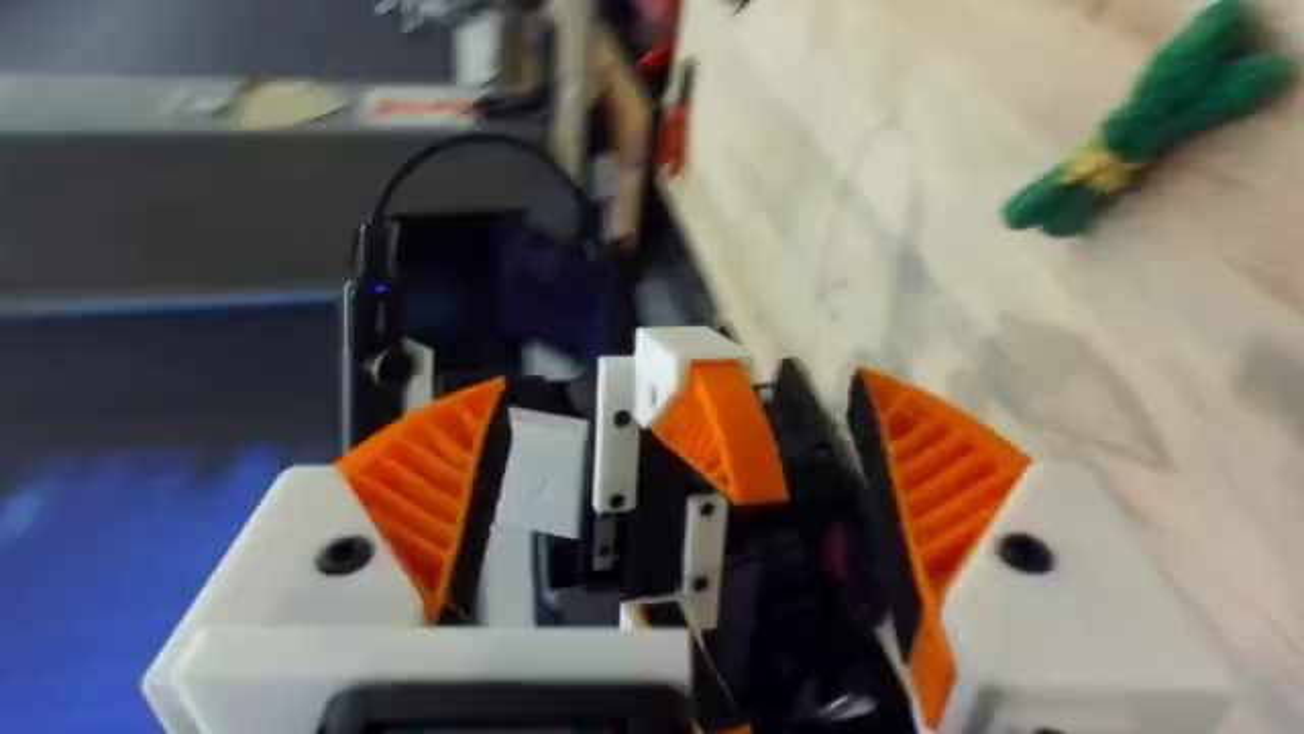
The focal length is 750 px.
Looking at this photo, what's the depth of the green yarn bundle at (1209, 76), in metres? 0.230 m.
